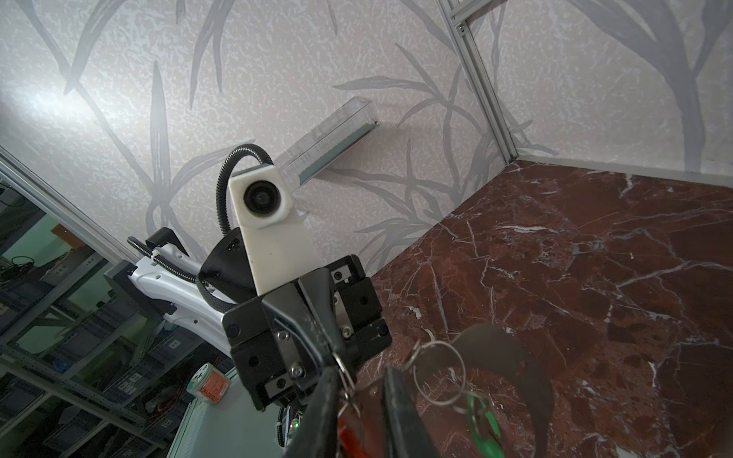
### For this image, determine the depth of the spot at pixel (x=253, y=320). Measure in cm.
Close to 16.1 cm.

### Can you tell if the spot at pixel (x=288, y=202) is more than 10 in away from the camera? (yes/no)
No.

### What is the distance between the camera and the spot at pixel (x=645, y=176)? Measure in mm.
461 mm, roughly.

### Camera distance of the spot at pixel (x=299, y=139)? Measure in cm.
Looks like 68.6 cm.

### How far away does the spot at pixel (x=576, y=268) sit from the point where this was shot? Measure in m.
Roughly 0.420 m.

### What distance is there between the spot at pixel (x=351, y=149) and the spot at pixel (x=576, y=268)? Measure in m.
About 0.550 m apart.

